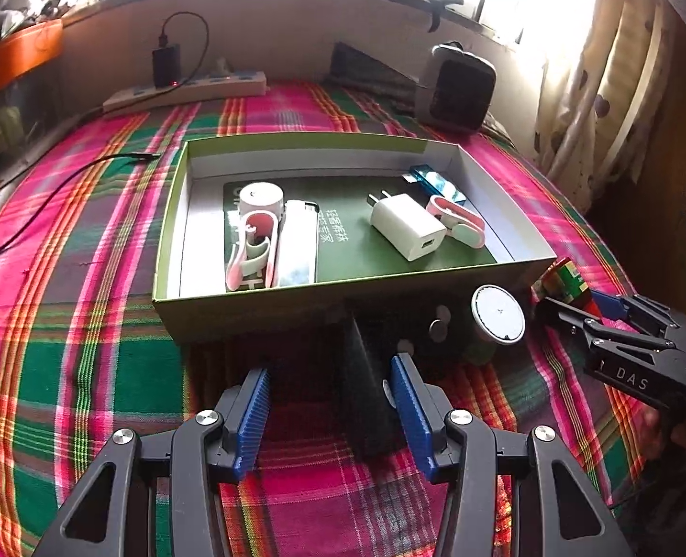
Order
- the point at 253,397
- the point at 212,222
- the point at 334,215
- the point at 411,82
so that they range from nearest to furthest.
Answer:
1. the point at 253,397
2. the point at 212,222
3. the point at 334,215
4. the point at 411,82

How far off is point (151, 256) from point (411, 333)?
0.498ft

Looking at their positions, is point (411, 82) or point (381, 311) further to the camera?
point (411, 82)

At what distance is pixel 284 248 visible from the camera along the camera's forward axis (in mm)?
157

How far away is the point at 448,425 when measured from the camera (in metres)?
0.075

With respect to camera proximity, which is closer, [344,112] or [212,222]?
[212,222]

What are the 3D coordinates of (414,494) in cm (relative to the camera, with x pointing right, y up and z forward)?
(3.2, -9.2, 9.9)

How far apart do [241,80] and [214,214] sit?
0.979 feet

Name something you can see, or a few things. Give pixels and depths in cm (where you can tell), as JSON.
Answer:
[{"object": "round white-lidded green pot", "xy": [498, 314], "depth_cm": 13.0}, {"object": "power strip", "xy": [188, 91], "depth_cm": 31.5}, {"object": "blue stick", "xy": [437, 182], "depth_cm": 22.8}, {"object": "white lighter", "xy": [298, 242], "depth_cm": 16.1}, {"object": "cable", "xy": [49, 198]}, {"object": "green box", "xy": [246, 311], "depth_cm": 11.2}]

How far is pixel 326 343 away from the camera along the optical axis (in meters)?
0.139

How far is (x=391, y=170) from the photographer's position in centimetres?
25.0

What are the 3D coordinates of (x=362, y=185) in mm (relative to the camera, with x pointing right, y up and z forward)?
(16, 75, 229)

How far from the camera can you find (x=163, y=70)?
291 millimetres

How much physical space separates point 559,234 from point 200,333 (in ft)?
1.168

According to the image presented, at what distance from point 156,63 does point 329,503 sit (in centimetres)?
51.3

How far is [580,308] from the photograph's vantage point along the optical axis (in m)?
0.165

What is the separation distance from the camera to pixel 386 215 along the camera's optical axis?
18.3 cm

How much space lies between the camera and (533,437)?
0.207ft
